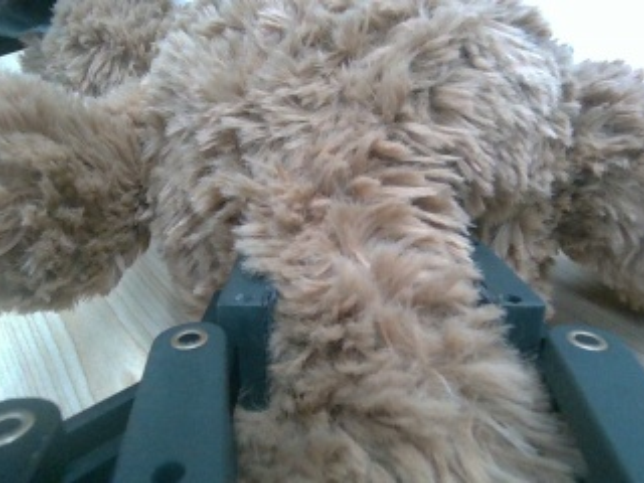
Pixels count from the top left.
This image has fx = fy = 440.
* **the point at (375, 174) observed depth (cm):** 8.1
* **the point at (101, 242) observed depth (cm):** 11.1
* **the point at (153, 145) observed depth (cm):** 10.8
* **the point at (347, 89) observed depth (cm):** 8.6
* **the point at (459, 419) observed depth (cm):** 6.3
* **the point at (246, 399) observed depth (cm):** 7.3
